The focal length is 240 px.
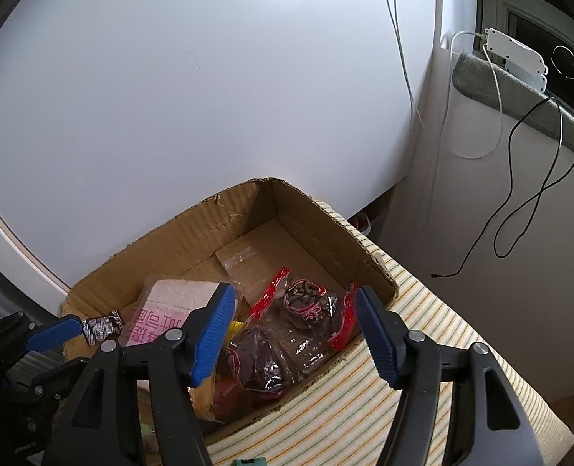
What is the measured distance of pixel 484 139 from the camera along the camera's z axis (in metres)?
0.288

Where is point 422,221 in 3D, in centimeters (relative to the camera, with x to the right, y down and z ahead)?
(33.6, -2.7, 51.7)

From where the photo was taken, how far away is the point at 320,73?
20.1 centimetres

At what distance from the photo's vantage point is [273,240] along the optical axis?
0.246 meters

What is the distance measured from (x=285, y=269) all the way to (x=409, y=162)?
0.416 metres

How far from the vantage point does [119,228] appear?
172 mm

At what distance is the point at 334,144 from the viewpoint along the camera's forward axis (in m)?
0.284

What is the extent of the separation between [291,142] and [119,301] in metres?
0.251

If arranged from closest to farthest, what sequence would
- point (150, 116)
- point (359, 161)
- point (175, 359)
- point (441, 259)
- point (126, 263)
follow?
point (175, 359)
point (150, 116)
point (126, 263)
point (359, 161)
point (441, 259)

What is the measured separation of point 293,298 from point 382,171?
341 mm

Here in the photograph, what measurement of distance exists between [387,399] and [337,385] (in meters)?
0.045

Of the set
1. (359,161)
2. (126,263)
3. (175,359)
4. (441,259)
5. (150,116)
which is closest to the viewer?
(175,359)

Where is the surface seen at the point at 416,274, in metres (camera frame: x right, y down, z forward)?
(0.376, 0.124, 0.612)

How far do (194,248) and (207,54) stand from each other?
178mm

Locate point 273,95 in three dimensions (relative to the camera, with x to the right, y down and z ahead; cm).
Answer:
(-1.3, -12.6, 19.0)

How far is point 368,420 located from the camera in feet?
0.436

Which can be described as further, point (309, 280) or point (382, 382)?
point (309, 280)

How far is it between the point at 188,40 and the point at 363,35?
0.644 feet

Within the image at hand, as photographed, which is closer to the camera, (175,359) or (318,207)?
(175,359)

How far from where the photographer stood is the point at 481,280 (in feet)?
1.347

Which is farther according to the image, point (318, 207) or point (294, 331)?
point (318, 207)

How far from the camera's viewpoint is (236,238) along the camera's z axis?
24.9 cm

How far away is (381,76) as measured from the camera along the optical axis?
251 millimetres
